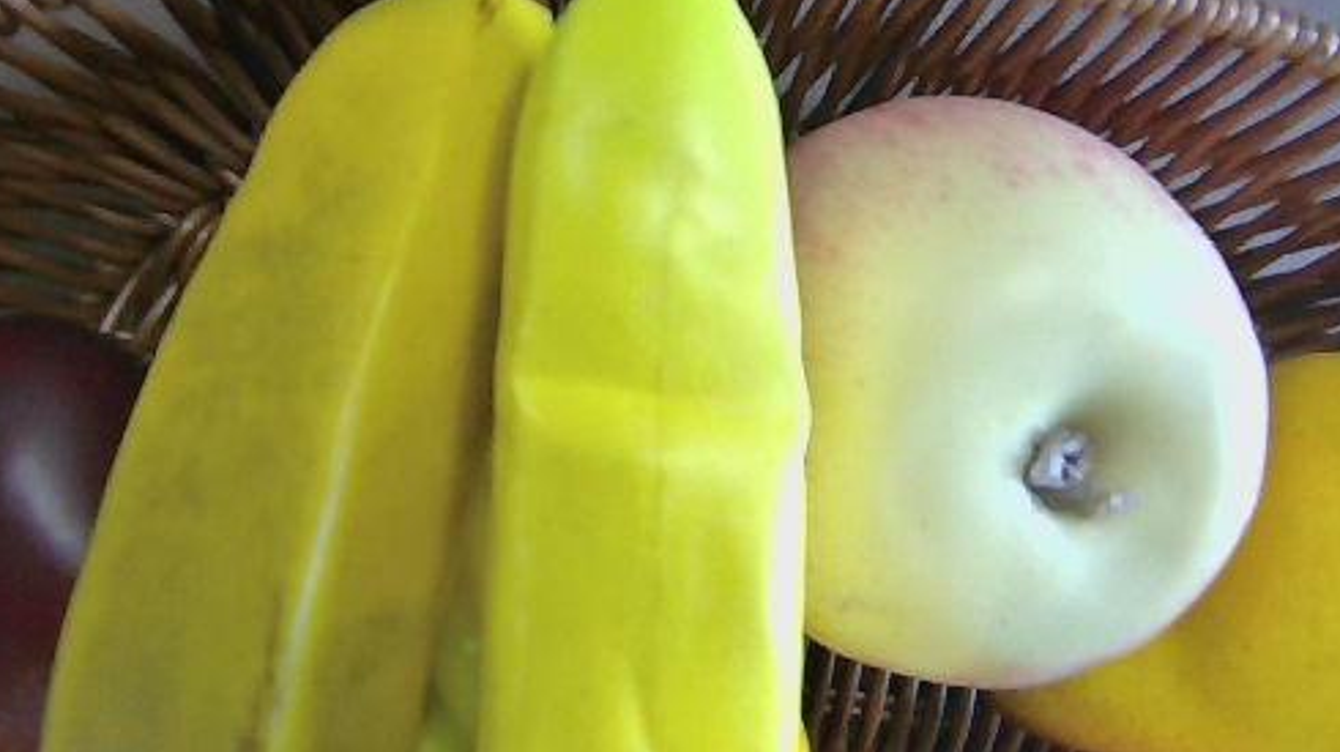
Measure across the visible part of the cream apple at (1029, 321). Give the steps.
True span ≈ 7.5 cm
Edges: (1021, 104), (1043, 683)
Apparent span = √((1043 - 1021)² + (683 - 104)²) = 579 px
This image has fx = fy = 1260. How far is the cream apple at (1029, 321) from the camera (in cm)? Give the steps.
Distance from the camera = focal length · true span / apparent span = 1260 · 7.5 / 579 = 16.3 cm
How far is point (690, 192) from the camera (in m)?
0.127
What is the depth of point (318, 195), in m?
0.144
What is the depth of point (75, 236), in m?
0.199
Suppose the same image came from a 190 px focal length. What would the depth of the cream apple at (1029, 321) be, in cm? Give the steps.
Distance from the camera = focal length · true span / apparent span = 190 · 7.5 / 579 = 2.5 cm
